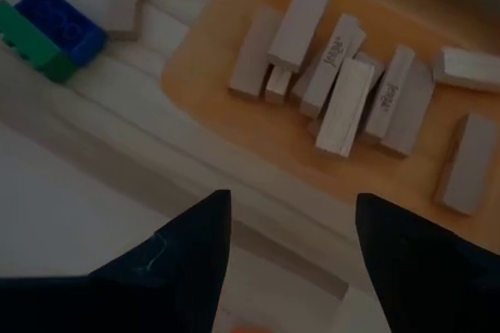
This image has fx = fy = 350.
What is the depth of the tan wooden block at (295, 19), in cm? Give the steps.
Physical size ≈ 2.5 cm
Opposite edges: (285, 15), (316, 28)
Size in the image = √((316 - 285)² + (28 - 15)²) = 34 px
Depth = focal length · physical size / size in the image = 350 · 2.5 / 34 = 25.7 cm
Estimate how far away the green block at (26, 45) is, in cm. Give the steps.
Physical size ≈ 2.2 cm
Opposite edges: (20, 54), (39, 31)
Size in the image = √((39 - 20)² + (54 - 31)²) = 30 px
Depth = focal length · physical size / size in the image = 350 · 2.2 / 30 = 25.7 cm
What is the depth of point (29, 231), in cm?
25.6
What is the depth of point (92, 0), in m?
0.300
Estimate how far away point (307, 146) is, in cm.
27.5
